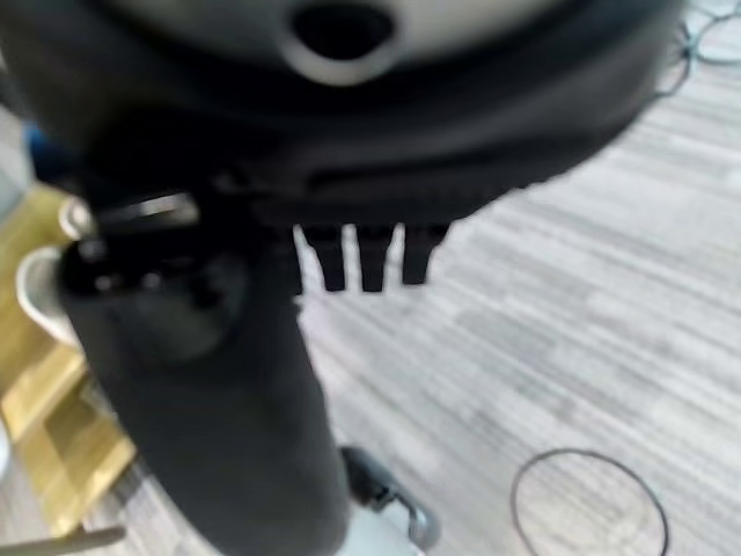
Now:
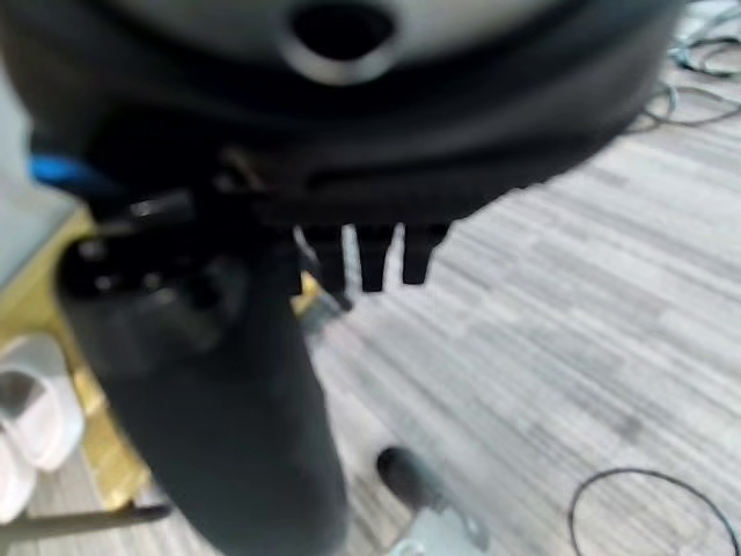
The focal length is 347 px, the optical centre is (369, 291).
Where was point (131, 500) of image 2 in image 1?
[80, 525]
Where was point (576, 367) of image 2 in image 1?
[513, 354]
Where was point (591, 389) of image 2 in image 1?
[527, 374]
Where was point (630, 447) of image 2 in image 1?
[565, 427]
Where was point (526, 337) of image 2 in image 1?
[467, 328]
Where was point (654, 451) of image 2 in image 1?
[588, 429]
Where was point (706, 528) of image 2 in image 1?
[641, 502]
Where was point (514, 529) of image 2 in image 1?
[461, 517]
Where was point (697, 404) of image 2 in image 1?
[625, 380]
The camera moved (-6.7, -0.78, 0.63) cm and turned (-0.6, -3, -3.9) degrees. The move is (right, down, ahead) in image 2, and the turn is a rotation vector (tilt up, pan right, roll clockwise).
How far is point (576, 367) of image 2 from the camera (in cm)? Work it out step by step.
Match in image 1: (513, 354)
Lens distortion: small
With the camera's turn undone = (513, 354) rotated by (0.6, 3, 3.9) degrees = (530, 362)
Parallax in x = 530 - 576 = -46 px
Pixels from centre = 530 - 369 = 161 px
Depth = (focal length · move right - pixels from centre · move ahead) / parallax = (347 · (-6.7) - 161 · 0.63) / (-46) = (-2324.9 - 101.43) / (-46) = -2426.33 / (-46) = 52.7 cm
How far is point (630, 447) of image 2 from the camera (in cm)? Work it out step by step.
Match in image 1: (565, 427)
Lens distortion: small
With the camera's turn undone = (565, 427) rotated by (0.6, 3, 3.9) degrees = (579, 441)
Parallax in x = 579 - 630 = -51 px
Pixels from centre = 579 - 369 = 210 px
Depth = (focal length · move right - pixels from centre · move ahead) / parallax = (347 · (-6.7) - 210 · 0.63) / (-51) = (-2324.9 - 132.3) / (-51) = -2457.2 / (-51) = 48.2 cm
